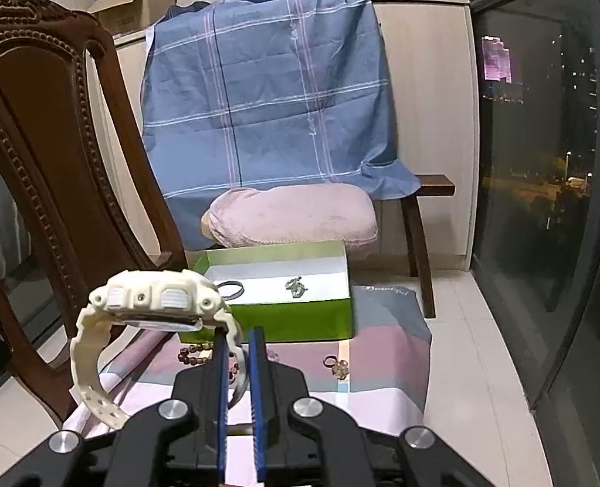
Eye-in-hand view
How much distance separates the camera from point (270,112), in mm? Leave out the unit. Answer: 1257
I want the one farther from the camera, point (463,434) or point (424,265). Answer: point (424,265)
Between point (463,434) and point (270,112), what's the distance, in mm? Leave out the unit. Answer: 1200
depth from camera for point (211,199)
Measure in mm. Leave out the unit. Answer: 1191
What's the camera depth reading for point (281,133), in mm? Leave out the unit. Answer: 1280
